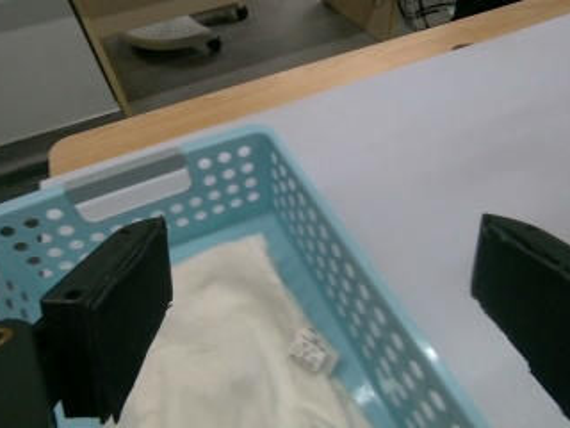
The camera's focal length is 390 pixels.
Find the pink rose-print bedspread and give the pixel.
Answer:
No pink rose-print bedspread in view, so I can't say.
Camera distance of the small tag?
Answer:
approx. 223 mm
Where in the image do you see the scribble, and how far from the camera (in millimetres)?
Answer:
I can't spot any scribble.
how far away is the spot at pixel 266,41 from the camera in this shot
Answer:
approx. 1764 mm
